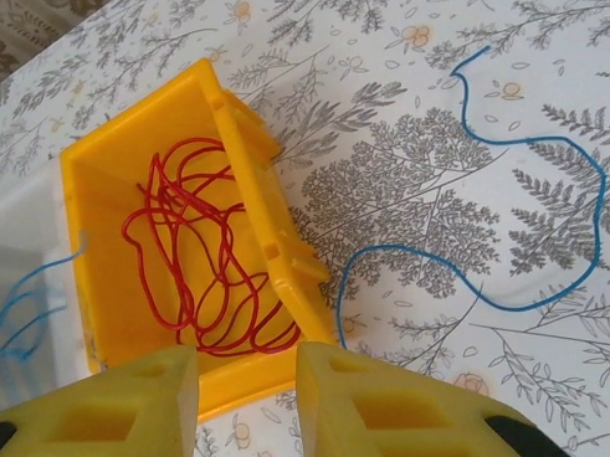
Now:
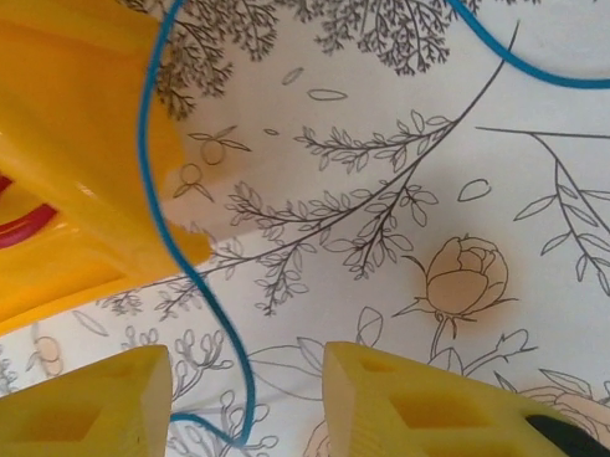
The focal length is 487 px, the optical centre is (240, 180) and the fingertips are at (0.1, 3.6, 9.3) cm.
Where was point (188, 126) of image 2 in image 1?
[336, 312]
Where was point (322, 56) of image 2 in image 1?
[400, 287]
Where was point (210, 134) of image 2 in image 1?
[347, 317]
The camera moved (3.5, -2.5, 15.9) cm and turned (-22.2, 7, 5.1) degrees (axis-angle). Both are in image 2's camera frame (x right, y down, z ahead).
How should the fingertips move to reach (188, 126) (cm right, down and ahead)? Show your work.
Match in image 1: (336, 312)
Lens distortion: small
Without the rotation = (336, 312) rotated by (22.2, -7, -5.1) degrees = (276, 113)
Disparity in x = 276 − 188 = 88 px
Pixels from centre = 276 − 240 = 36 px
Depth = (focal length × move right − pixels from centre × move ahead) ÷ disparity = (487 × 3.5 − 36 × 15.9) ÷ 88 = (1704.5 − 572.4) ÷ 88 = 1132.1 ÷ 88 = 12.9 cm
Right of the camera = (x − centre x) × depth ÷ focal length = (188 − 240) × 12.9 ÷ 487 = -1.4 cm
Down from the camera = (y − centre y) × depth ÷ focal length = (126 − 180) × 12.9 ÷ 487 = -1.4 cm
From the fingertips = (right, down, depth) − fingertips = (-1.4, -1.4, 12.9) − (0.1, 3.6, 9.3) = (-1.5, -5.0, 3.6) cm
Between the fingers? no
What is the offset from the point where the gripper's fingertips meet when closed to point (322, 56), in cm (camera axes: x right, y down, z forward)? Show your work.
Match in image 1: (400, 287)
Lens distortion: small
Without the rotation = (400, 287) rotated by (22.2, -7, -5.1) degrees = (335, 84)
Disparity in y = 84 − 56 = 28 px
Pixels from centre = 84 − 180 = -96 px
Depth = (focal length × move down − pixels from centre × move ahead) ÷ disparity = (487 × (-2.5) − (-96) × 15.9) ÷ 28 = (-1217.5 − (-1526.4)) ÷ 28 = 308.9 ÷ 28 = 11.0 cm
Right of the camera = (x − centre x) × depth ÷ focal length = (322 − 240) × 11.0 ÷ 487 = 1.9 cm
Down from the camera = (y − centre y) × depth ÷ focal length = (56 − 180) × 11.0 ÷ 487 = -2.8 cm
From the fingertips = (right, down, depth) − fingertips = (1.9, -2.8, 11.0) − (0.1, 3.6, 9.3) = (1.8, -6.4, 1.7) cm
Between the fingers? no
